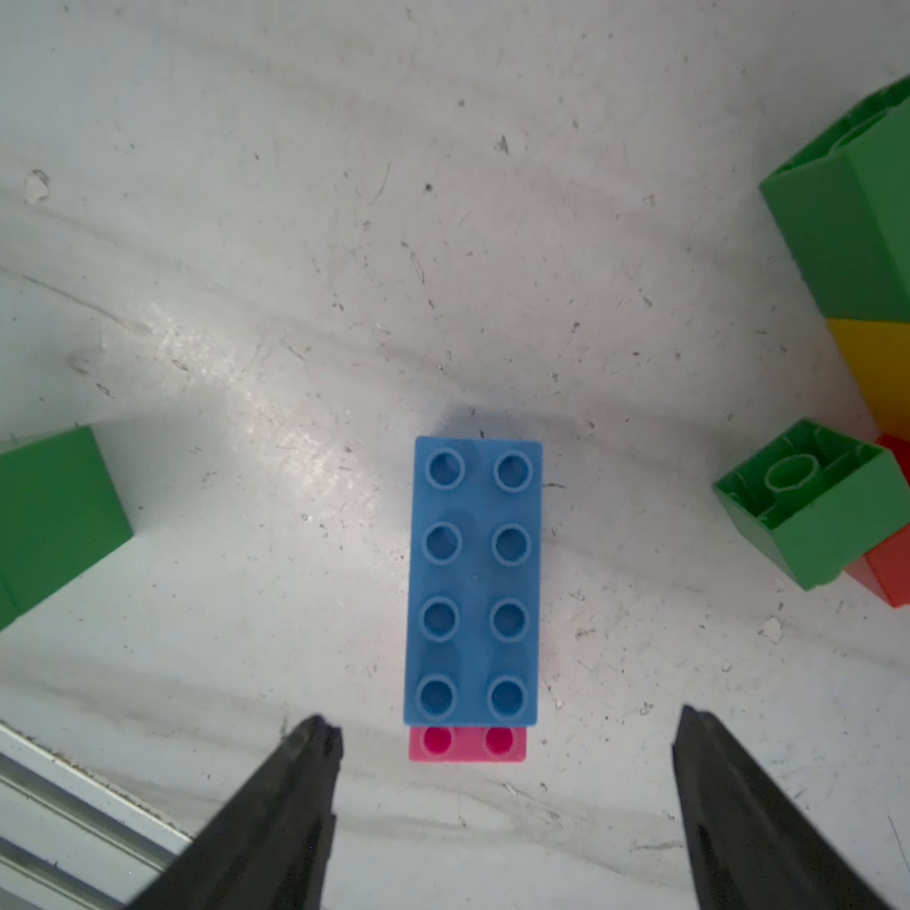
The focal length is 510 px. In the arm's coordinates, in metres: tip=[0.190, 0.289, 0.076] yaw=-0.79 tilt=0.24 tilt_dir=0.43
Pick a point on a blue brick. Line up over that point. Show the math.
Blue brick: pixel (472, 655)
Spot straight below the gripper: (500, 663)
Error right in the picture ≈ -0.006 m
Error up in the picture ≈ 0.002 m
Picture right, in the arm's axes = (cos(yaw), sin(yaw)) = (cos(-0.79), sin(-0.79)) = (0.704, -0.710)
Picture up, in the arm's axes = (-sin(yaw), cos(yaw)) = (0.710, 0.704)
Move = error right × picture right + error up × picture up = -0.006 × (0.704, -0.710) + 0.002 × (0.710, 0.704) = (-0.003, 0.006) m
New position = tip + move = (0.190, 0.289) + (-0.003, 0.006) = (0.187, 0.295) m
Length of the move = √((-0.003)² + 0.006²) = 0.007 m
Lined up to begin with (within 0.02 m)? 0.007 < 0.02, so yes
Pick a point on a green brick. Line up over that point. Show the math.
Green brick: pixel (907, 200)
Spot straight below the gripper: (500, 663)
Error right in the picture ≈ 0.082 m
Error up in the picture ≈ 0.095 m
Picture right, in the arm's axes = (cos(yaw), sin(yaw)) = (cos(-0.79), sin(-0.79)) = (0.704, -0.710)
Picture up, in the arm's axes = (-sin(yaw), cos(yaw)) = (0.710, 0.704)
Move = error right × picture right + error up × picture up = 0.082 × (0.704, -0.710) + 0.095 × (0.710, 0.704) = (0.125, 0.009) m
New position = tip + move = (0.190, 0.289) + (0.125, 0.009) = (0.315, 0.298) m
Length of the move = √(0.125² + 0.009²) = 0.125 m
Lined up to begin with (within 0.02 m)? 0.125 ≥ 0.02, so no
